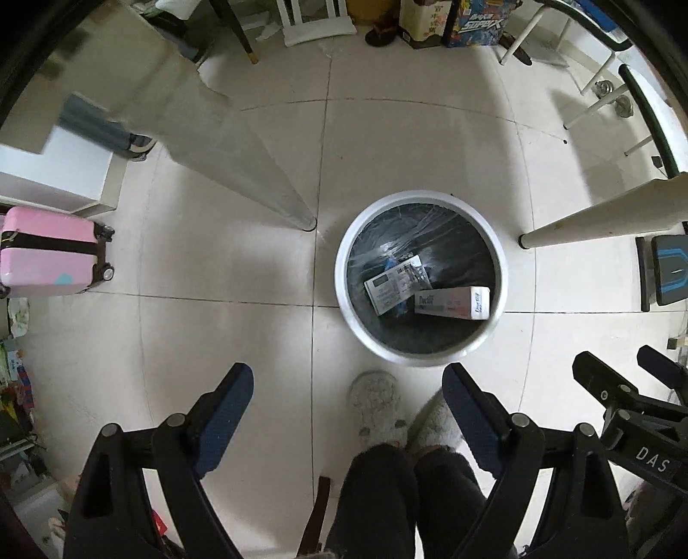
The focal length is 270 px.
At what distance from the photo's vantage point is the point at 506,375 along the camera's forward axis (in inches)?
22.91

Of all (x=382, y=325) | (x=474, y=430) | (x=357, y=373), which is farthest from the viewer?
(x=357, y=373)

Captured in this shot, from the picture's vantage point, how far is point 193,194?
0.633 m

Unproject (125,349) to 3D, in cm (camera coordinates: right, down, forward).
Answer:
(-75.6, 20.4, 65.4)

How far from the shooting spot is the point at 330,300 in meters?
0.609

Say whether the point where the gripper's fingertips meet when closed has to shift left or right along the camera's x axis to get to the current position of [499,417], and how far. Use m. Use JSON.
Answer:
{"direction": "right", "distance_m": 0.051}

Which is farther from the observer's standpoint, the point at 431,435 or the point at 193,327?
the point at 193,327

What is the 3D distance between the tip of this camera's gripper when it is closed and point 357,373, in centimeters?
50.3

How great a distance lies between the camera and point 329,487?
58.1 centimetres

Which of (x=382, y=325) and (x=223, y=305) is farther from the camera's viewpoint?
(x=223, y=305)

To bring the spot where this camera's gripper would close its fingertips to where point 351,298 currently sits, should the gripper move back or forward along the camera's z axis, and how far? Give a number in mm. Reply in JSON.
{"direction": "forward", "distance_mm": 255}

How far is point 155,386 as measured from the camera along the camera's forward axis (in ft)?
2.112

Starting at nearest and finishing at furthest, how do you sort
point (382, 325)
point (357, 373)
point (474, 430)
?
point (474, 430), point (382, 325), point (357, 373)

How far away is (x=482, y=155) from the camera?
58.2cm

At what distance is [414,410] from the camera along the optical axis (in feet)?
1.959

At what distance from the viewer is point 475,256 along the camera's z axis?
0.379 meters

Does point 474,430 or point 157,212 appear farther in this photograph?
point 157,212

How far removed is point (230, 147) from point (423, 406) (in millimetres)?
653

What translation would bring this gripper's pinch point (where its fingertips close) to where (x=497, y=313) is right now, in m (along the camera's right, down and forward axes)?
(0.214, -0.002, 0.197)

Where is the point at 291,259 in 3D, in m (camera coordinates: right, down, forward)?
(-0.128, -0.073, 0.614)

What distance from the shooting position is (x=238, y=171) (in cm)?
22.5

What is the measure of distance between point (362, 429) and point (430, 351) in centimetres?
29.5

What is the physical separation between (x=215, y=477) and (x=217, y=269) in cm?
69.3

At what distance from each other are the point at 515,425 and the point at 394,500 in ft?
1.250

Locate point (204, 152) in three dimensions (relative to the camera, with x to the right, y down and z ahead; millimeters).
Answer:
(-114, -111, 168)

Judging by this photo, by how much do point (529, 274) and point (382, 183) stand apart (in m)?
0.456

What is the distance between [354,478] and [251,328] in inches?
16.52
